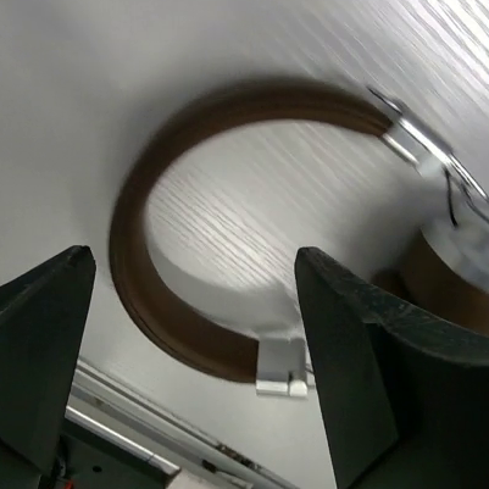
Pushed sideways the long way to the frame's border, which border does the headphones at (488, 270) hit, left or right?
left

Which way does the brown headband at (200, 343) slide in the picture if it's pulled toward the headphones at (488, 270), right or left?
right

